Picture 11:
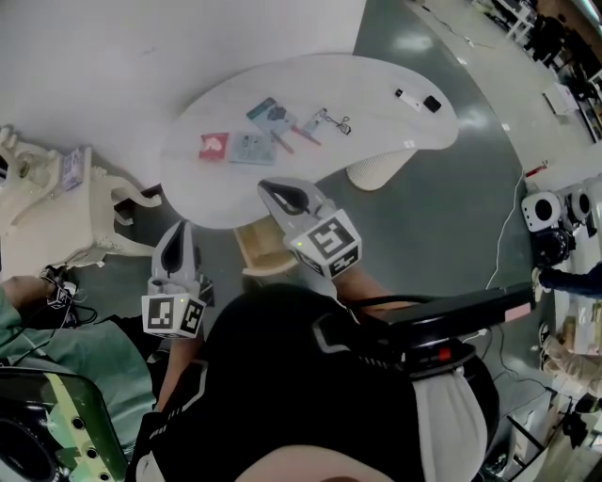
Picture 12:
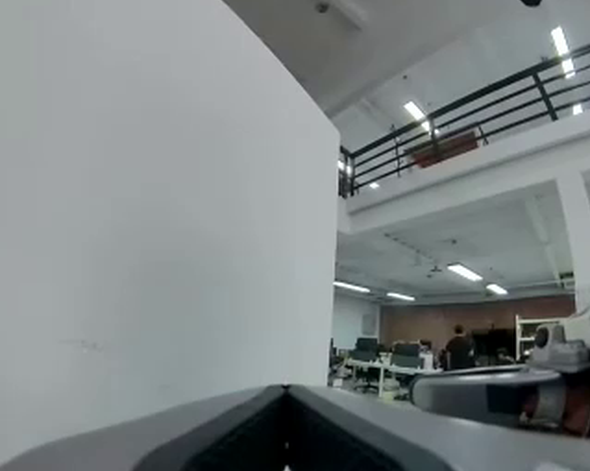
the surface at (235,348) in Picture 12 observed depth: 0.76 m
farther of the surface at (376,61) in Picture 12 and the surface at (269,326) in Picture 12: The surface at (376,61) in Picture 12
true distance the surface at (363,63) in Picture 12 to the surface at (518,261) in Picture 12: 4.35 m
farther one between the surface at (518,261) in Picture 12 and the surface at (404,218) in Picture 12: The surface at (518,261) in Picture 12
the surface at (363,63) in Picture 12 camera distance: 4.40 m
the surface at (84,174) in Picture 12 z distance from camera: 0.61 m
